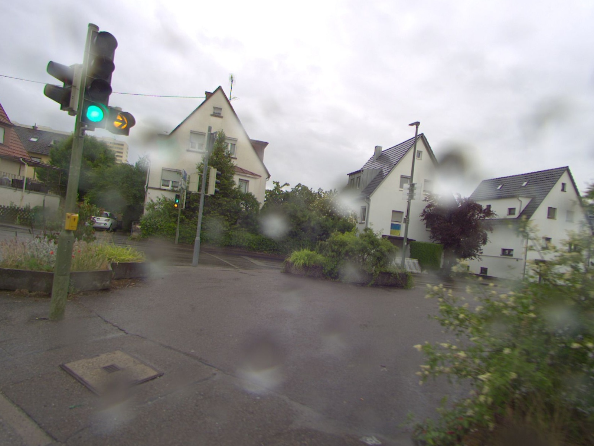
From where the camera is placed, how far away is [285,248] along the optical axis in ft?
81.4

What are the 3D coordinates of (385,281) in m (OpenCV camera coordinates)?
(2.90, 1.84, 11.89)

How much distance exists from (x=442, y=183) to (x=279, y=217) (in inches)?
616

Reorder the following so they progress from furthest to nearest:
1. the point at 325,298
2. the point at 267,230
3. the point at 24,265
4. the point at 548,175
the point at 548,175 → the point at 267,230 → the point at 325,298 → the point at 24,265

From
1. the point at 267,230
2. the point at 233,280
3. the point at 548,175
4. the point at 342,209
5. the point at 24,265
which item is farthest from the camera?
the point at 548,175

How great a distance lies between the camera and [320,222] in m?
25.7

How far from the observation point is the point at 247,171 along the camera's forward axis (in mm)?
27162

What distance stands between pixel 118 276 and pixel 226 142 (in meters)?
21.1

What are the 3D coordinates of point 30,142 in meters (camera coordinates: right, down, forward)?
(-33.26, -9.61, 47.12)

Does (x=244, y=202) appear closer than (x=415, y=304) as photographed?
No

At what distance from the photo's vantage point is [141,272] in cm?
759

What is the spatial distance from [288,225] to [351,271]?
44.8 ft

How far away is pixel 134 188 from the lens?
30.1 meters

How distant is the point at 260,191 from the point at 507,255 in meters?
25.1

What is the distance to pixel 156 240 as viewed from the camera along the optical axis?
900 inches

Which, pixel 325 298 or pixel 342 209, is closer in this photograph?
pixel 325 298

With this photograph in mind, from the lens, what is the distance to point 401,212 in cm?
3051

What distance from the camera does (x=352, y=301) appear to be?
7.63 m

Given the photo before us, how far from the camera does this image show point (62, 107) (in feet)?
15.7

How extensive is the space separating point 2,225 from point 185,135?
38.5ft

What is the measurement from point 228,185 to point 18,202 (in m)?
15.1

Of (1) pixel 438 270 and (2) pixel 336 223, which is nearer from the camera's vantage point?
(2) pixel 336 223

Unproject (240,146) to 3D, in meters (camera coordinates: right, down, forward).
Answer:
(-4.13, -5.37, 27.22)
